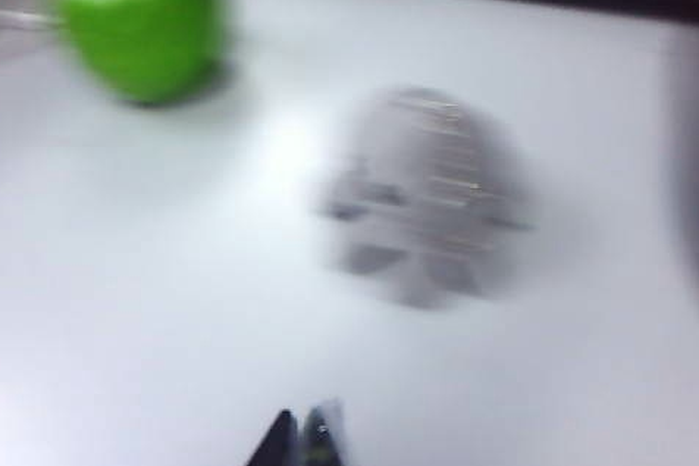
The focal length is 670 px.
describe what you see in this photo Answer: a motion-blurred view of a white surface with a greyish, see-through-looking rounded object near the middle, part of a green object at the top left, and dark gripper tips at the bottom.
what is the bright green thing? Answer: it's a blurry, rounded green object, but i can't tell exactly what it is.
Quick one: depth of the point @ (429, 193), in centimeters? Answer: 22.6 cm
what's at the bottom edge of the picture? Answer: dark gripper tips
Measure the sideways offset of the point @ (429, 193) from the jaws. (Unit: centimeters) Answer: Right by 3.0 cm
